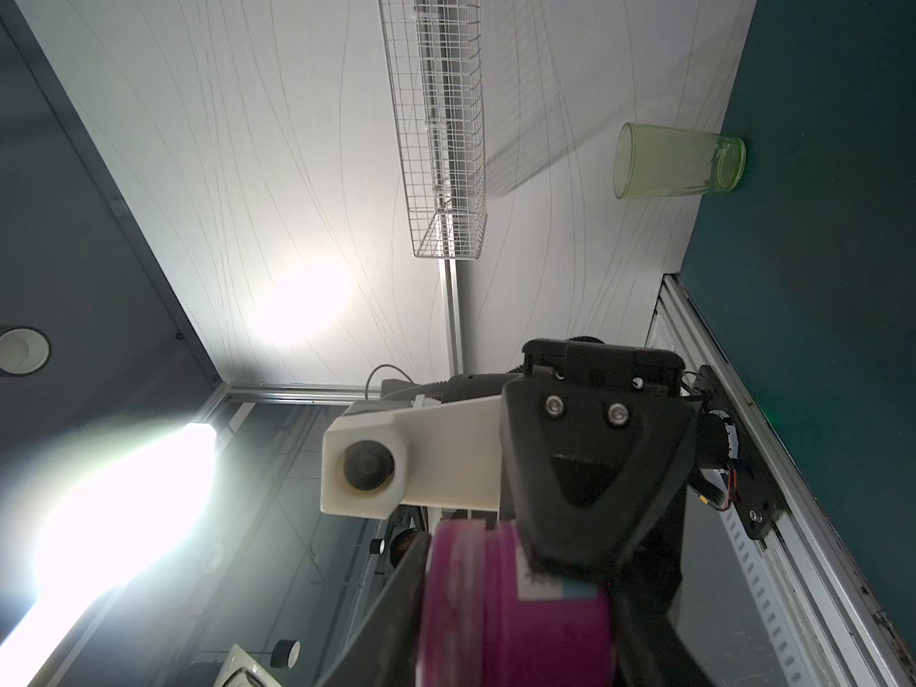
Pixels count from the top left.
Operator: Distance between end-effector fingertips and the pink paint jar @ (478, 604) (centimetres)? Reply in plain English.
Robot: The pink paint jar @ (478, 604) is located 2.5 cm from the end effector's fingertips.
